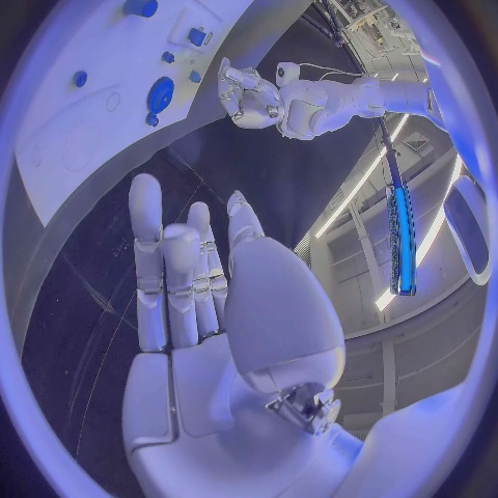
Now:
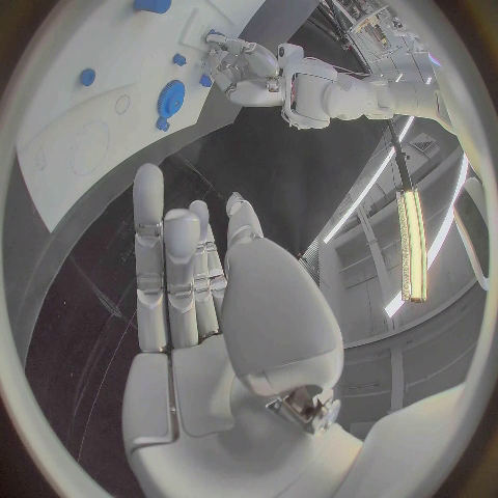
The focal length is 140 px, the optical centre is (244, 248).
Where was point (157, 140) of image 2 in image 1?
[147, 135]
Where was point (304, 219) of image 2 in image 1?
[295, 214]
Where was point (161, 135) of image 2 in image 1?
[151, 130]
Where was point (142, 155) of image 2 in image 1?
[133, 149]
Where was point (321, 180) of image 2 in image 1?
[312, 175]
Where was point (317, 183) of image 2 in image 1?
[309, 178]
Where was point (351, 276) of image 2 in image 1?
[342, 271]
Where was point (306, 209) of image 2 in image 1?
[297, 203]
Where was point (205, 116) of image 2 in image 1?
[196, 111]
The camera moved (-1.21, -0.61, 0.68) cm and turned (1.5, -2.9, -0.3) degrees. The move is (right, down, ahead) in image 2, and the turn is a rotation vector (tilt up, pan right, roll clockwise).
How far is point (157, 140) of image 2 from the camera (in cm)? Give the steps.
Same point in image 1: (147, 135)
Lens distortion: too large to triangulate
Estimated depth ~ 22.9 cm
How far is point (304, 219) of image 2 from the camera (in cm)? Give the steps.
Same point in image 1: (295, 214)
Lens distortion: small
With the camera's turn undone = (295, 214) rotated by (-1.5, 2.9, 0.3) degrees = (303, 218)
Disparity in x = 303 - 304 = -1 px, too small to triangulate
Estimated depth ~ 126.3 cm
